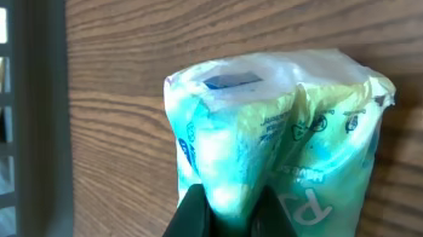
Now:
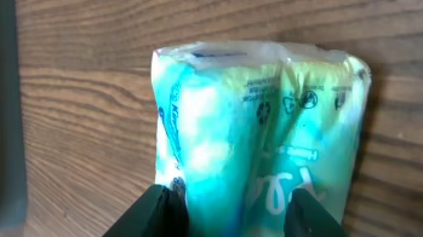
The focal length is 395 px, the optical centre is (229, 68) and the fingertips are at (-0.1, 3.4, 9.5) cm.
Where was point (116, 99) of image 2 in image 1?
[163, 124]
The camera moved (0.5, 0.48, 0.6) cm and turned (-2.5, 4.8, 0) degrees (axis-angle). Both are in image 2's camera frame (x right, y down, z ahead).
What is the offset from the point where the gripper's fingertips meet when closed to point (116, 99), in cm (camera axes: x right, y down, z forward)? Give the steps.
In image 1: (163, 124)
Lens distortion: small
With the camera's turn undone = (163, 124) rotated by (2.5, -4.8, 0) degrees = (129, 107)
Parallax in x = 129 − 116 = 13 px
Pixels from centre = 129 − 229 = -100 px
Depth = (focal length × move right − pixels from centre × move ahead) / parallax = (395 × 0.5 − (-100) × 0.6) / 13 = (197.5 − (-60)) / 13 = 257.5 / 13 = 19.8 cm
Right of the camera = (x − centre x) × depth / focal length = (116 − 229) × 19.8 / 395 = -5.7 cm
Down from the camera = (y − centre y) × depth / focal length = (99 − 68) × 19.8 / 395 = 1.6 cm
Offset = (right, down, depth) − fingertips = (-5.7, 1.6, 19.8) − (-0.1, 3.4, 9.5) = (-5.6, -1.8, 10.3) cm
Between the fingers? no
